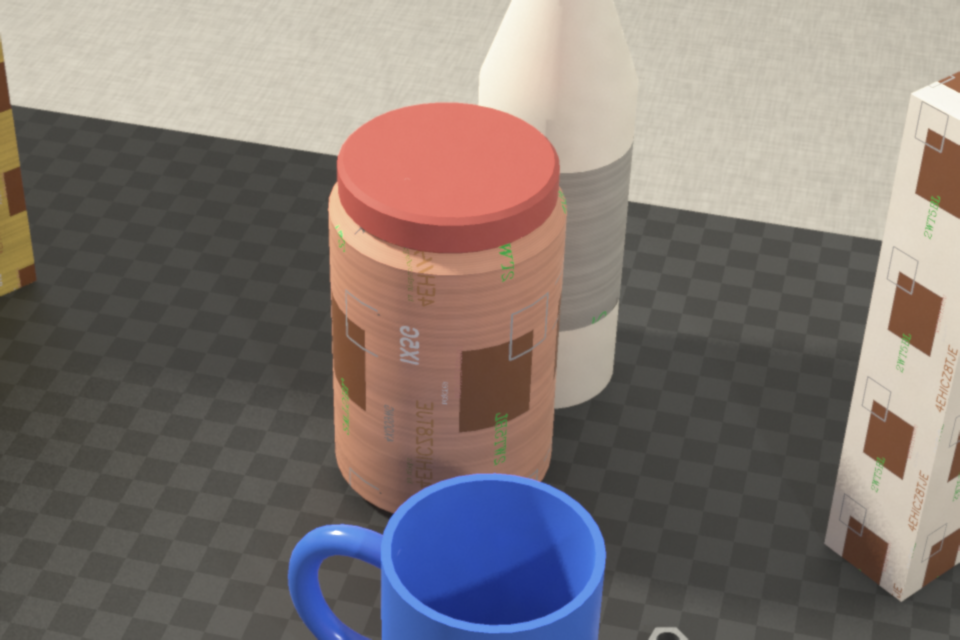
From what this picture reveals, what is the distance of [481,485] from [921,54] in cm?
235.6

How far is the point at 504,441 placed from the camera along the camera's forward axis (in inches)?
27.10

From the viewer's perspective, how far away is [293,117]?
2632 mm

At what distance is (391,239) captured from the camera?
63.5cm

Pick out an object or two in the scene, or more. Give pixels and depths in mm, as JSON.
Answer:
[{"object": "jar", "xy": [444, 298], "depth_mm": 640}]

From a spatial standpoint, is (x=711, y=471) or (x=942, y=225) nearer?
(x=942, y=225)

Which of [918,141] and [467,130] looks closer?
[918,141]

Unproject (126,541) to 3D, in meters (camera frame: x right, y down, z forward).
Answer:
(-0.132, 0.083, 0.700)

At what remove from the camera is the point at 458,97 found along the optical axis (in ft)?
8.813

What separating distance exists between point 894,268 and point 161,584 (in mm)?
285

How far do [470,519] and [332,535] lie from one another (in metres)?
0.047

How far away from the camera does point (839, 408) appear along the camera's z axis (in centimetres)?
77.2

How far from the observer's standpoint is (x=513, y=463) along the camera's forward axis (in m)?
0.699

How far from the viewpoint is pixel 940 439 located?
2.091 feet

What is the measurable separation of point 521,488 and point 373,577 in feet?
0.350

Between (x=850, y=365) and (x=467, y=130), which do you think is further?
(x=850, y=365)

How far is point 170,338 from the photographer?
0.797m

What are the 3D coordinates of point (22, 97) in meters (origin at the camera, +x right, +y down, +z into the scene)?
(-0.648, -0.315, 2.655)
